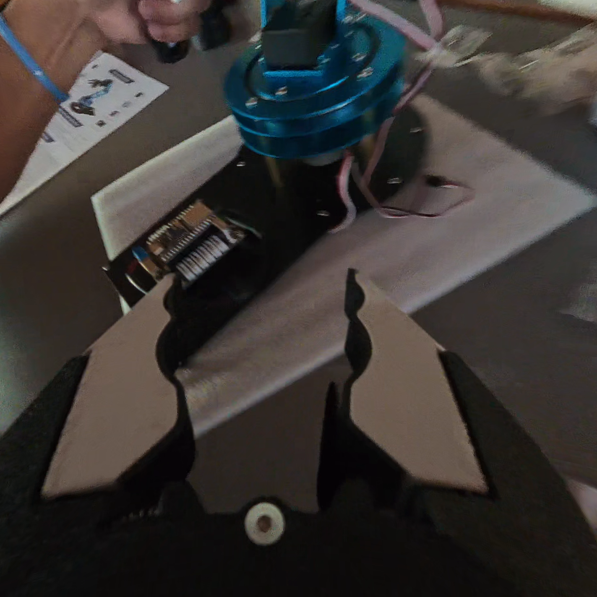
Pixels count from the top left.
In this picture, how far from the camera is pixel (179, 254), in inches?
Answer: 9.3in
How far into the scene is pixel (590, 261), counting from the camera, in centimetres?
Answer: 21.5cm
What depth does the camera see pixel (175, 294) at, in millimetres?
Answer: 119mm
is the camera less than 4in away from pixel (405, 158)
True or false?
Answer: False
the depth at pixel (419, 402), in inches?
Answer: 3.1in
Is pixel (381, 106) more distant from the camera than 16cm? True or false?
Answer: True
